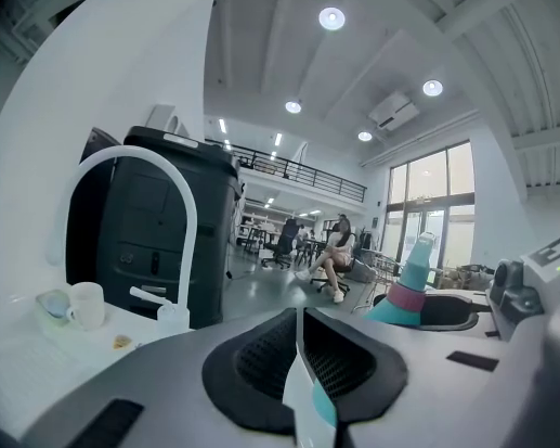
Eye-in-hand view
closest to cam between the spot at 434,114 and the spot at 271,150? spot at 434,114
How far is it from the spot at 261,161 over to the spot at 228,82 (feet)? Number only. 9.2
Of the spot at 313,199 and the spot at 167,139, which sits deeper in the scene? spot at 313,199
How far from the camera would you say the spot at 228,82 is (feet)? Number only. 13.4
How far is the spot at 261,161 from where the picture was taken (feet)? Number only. 18.8
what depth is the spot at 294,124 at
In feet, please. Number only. 16.9
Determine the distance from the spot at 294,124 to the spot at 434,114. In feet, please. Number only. 14.7
